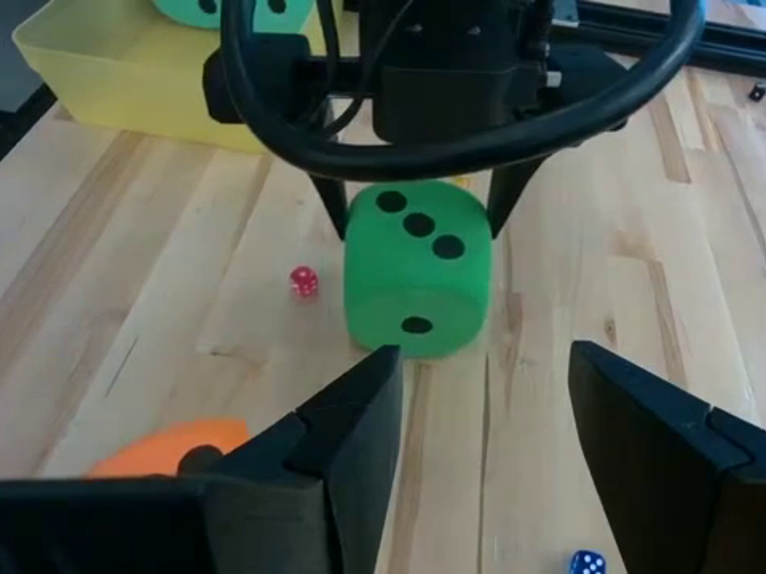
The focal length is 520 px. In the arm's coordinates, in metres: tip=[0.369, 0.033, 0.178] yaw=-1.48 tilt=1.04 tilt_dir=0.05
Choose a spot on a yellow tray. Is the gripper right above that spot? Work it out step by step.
Yellow tray: at (117, 80)
Going straight down, the gripper lands at: (439, 559)
Gap right in the image ≈ -0.235 m
Gap up in the image ≈ 0.284 m
Image right, in the arm's axes = (cos(yaw), sin(yaw)) = (cos(-1.48), sin(-1.48)) = (0.091, -0.996)
Image up, in the arm's axes = (-sin(yaw), cos(yaw)) = (0.996, 0.091)
Move = gap right × image right + gap up × image up = -0.235 × (0.091, -0.996) + 0.284 × (0.996, 0.091) = (0.261, 0.260) m
Target = tip + move = (0.369, 0.033) + (0.261, 0.260) = (0.630, 0.293) m
Distance to move = √(0.261² + 0.260²) = 0.368 m
Lined up (within 0.02 m)? 0.368 ≥ 0.02, so no
